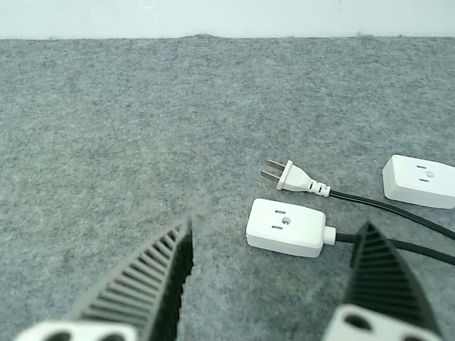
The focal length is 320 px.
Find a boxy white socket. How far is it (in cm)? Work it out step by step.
Pixel: (288, 227)
Edges: (248, 220), (335, 238)
Size in the image = √((335 − 248)² + (238 − 220)²) = 89 px
Actual size ≈ 5.8 cm
Distance from the camera = focal length × actual size ÷ size in the image = 320 × 5.8 ÷ 89 = 20.9 cm
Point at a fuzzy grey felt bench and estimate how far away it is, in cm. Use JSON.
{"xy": [106, 128], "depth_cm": 30.8}
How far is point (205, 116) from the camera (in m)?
0.31
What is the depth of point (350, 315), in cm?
7.3
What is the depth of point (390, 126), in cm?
29.5
